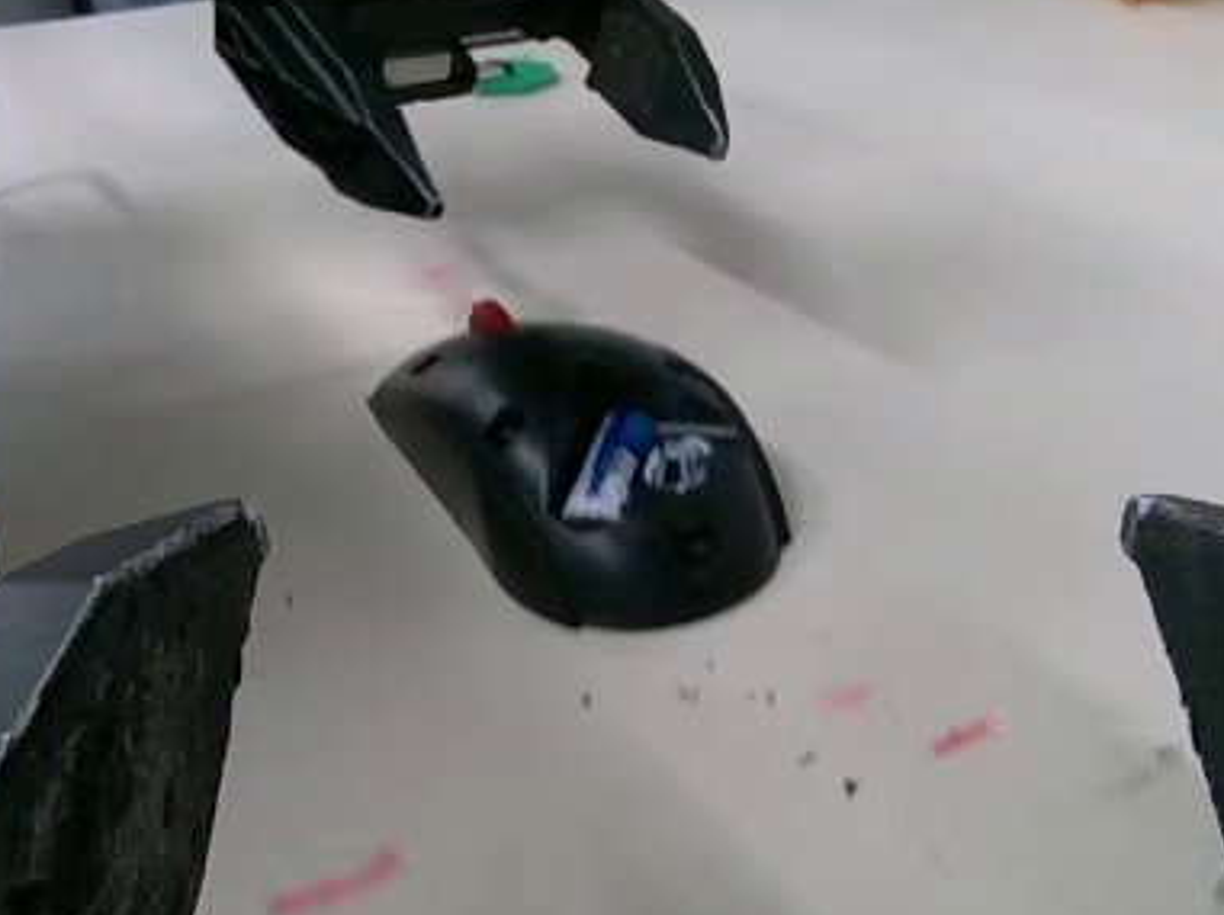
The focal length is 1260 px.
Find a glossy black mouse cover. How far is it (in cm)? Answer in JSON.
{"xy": [608, 476], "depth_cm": 23.7}
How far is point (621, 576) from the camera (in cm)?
23.2
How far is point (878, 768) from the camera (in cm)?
20.1
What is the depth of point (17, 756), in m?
0.06
